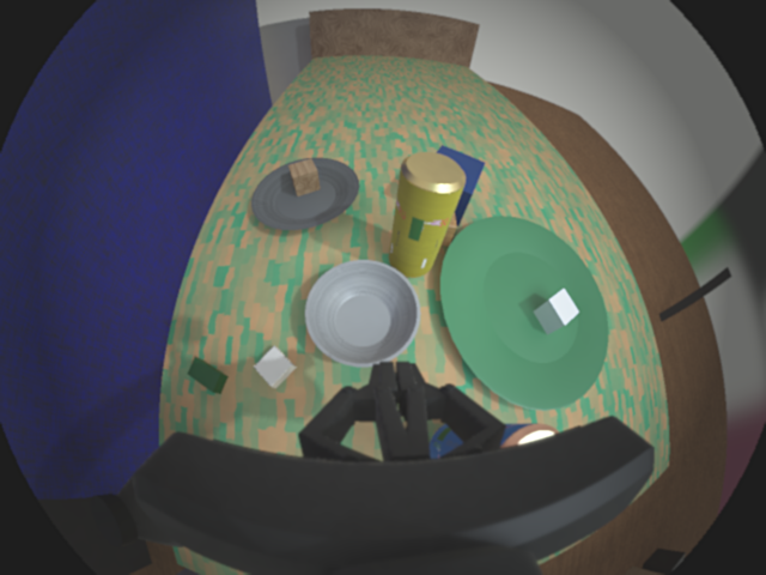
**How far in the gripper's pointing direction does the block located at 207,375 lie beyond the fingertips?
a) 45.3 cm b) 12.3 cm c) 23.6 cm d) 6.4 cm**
d) 6.4 cm

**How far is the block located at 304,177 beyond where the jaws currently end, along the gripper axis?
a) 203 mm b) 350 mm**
a) 203 mm

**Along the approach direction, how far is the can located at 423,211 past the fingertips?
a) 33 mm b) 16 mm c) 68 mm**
c) 68 mm

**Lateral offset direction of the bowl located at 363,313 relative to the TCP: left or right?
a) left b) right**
a) left

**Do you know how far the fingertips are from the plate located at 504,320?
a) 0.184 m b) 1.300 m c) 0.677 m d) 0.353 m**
a) 0.184 m

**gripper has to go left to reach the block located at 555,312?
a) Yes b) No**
b) No

